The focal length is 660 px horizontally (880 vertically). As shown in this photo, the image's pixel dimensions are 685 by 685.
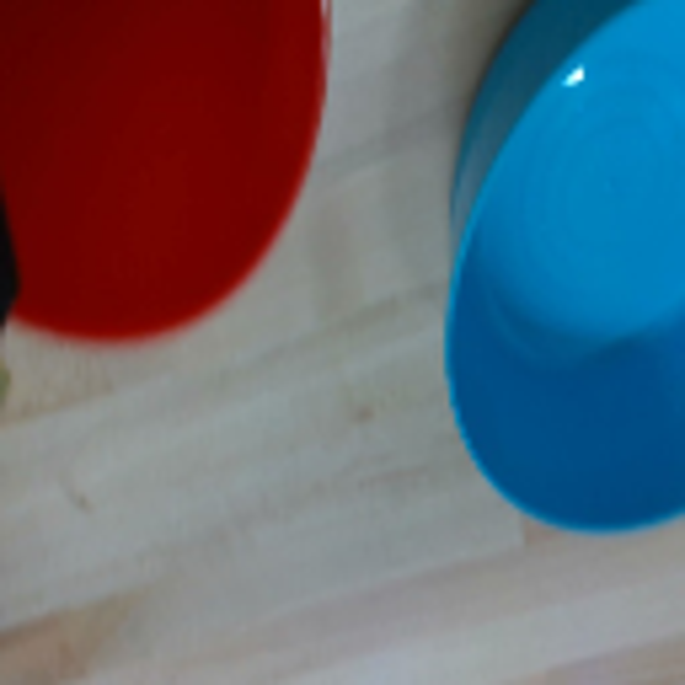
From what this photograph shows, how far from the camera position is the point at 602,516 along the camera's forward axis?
192mm

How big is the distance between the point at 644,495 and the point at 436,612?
0.112 m

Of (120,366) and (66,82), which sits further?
(120,366)

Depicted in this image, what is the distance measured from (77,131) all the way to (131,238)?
0.020m

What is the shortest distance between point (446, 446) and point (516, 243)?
0.215 ft

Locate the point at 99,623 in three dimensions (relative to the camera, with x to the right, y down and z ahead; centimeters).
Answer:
(-9.9, 8.6, 27.0)

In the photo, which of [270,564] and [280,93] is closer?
[280,93]

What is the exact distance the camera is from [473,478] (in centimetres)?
24.6

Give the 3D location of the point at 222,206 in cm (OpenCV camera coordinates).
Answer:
(-1.8, -1.5, 10.0)

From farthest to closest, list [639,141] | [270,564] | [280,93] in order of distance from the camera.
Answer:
[270,564], [639,141], [280,93]

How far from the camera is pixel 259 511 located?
0.245 meters

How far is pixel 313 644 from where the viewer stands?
0.936ft

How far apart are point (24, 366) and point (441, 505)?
149 millimetres

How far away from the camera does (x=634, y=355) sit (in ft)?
0.692

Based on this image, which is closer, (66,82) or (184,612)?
(66,82)

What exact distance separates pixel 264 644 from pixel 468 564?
0.295ft

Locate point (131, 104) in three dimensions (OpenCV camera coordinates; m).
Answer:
(-0.036, -0.030, 0.114)

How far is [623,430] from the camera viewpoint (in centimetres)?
20.3

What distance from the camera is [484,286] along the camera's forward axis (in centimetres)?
19.8

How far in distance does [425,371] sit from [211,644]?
5.34 inches

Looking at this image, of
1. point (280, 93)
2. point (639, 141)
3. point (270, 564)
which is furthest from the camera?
point (270, 564)

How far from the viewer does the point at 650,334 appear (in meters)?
0.211

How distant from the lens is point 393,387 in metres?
0.222
